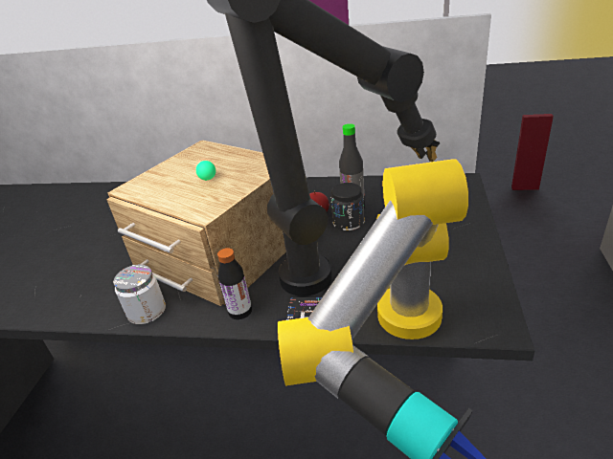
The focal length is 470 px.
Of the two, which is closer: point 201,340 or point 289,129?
point 289,129

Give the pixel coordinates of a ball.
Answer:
[205,170]

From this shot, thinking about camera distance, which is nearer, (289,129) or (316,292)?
(289,129)

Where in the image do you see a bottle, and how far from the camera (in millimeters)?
[234, 285], 913 millimeters

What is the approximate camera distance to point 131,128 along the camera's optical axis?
157.5cm

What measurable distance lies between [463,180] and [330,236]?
54.4cm

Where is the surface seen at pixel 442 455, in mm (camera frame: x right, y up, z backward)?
(161, -269, -565)

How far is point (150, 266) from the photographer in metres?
1.082

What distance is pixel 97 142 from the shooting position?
162.7 centimetres

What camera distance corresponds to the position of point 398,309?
0.872 metres

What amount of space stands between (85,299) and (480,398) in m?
1.448

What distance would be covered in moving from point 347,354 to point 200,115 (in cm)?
109.1

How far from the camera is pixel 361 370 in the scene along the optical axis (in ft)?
2.045

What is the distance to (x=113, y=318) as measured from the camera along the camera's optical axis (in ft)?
3.299

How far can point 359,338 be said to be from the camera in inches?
34.91

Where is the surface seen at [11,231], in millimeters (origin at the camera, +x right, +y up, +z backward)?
(-840, -7, -1354)

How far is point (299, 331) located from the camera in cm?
66.0

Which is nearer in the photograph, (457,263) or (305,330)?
(305,330)

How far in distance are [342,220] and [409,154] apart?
1.487 feet

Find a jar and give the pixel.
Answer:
(347,207)
